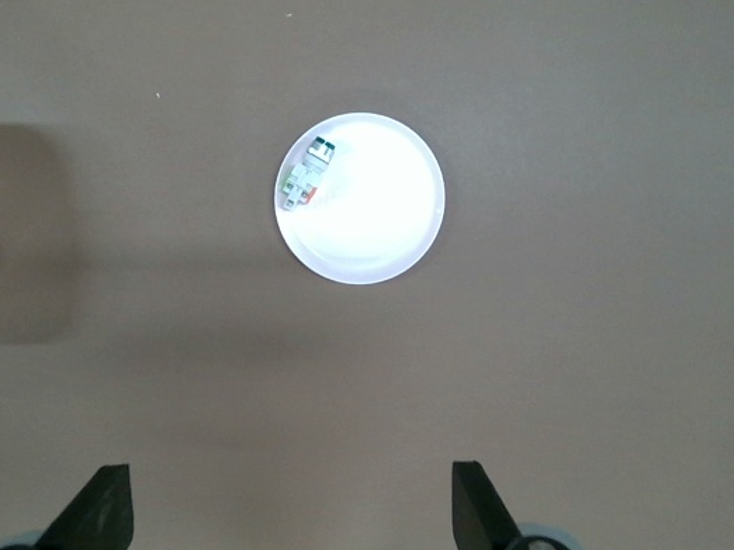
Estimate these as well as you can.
The span of the pink plate from edge to edge is 187 mm.
The image puts the pink plate at a depth of 611 mm.
The z-distance from the camera to the small white-and-green component is 578 mm.
